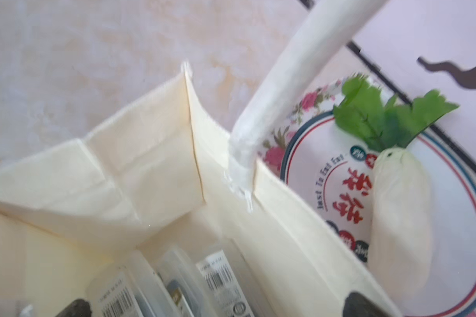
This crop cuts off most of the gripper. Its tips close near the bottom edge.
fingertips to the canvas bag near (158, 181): 0.10 meters.
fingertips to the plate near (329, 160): 0.23 meters.
